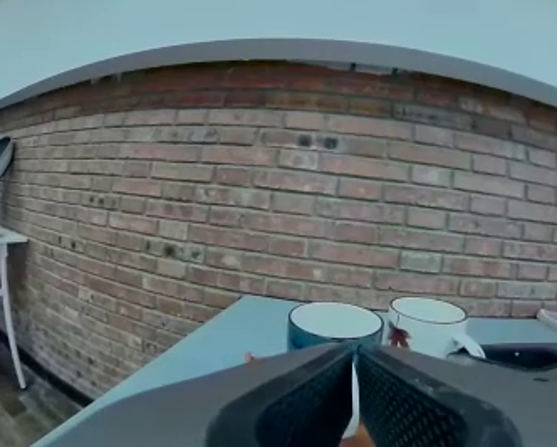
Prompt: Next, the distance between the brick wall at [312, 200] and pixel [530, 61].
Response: 27.5 in

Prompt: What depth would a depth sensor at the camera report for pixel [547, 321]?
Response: 16.5 in

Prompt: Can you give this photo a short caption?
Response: Two mugs on a table outdoors

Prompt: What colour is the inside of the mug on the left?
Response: The inside of the left mug is white.

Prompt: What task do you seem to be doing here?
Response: Reaching towards or handling mugs

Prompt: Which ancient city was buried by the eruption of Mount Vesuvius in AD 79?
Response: Pompeii was buried by the eruption of Mount Vesuvius in AD 79.

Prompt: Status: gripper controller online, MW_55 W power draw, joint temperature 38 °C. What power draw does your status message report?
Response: The reported power draw is MW_55 W.

